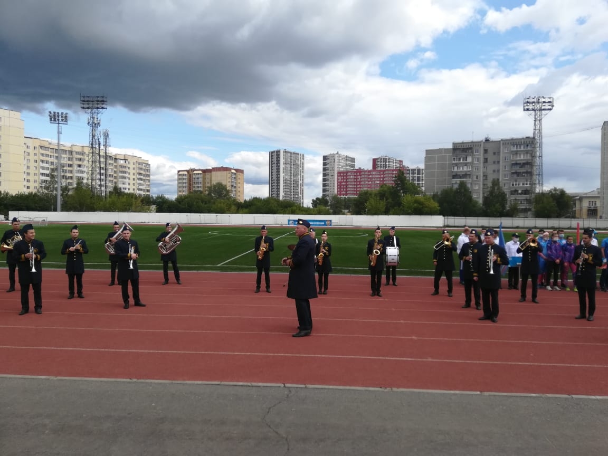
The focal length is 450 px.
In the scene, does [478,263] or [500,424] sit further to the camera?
[478,263]

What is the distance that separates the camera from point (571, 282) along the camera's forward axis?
16.4 m

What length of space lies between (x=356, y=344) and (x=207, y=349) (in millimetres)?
2467

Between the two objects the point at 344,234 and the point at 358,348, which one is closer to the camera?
the point at 358,348

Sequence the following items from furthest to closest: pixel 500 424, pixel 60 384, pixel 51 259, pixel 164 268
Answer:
1. pixel 51 259
2. pixel 164 268
3. pixel 60 384
4. pixel 500 424

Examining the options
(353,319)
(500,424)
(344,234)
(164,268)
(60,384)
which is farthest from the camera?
(344,234)

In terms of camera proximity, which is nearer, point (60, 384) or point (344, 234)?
point (60, 384)

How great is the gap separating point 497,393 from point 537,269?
7938mm

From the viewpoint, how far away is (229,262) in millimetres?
21453

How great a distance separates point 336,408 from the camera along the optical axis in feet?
16.2

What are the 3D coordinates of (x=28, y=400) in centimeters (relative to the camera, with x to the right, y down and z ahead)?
(-310, 194, 509)

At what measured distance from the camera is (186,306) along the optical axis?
36.5ft

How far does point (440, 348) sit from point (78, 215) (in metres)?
62.5

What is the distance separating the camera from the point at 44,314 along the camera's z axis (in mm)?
9930

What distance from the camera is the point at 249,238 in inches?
1384

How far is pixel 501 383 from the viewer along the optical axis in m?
5.82

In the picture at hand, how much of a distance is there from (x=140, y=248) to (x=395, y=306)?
63.2 feet

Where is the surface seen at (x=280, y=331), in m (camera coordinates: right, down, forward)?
(-0.44, 1.94, 8.45)

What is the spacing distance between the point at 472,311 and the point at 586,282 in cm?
246

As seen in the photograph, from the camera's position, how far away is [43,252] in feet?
33.4

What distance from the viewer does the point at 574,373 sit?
6316 mm

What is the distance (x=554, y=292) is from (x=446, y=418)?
11.1 metres

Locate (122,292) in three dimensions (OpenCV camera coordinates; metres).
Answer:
(-4.20, 1.50, 10.49)
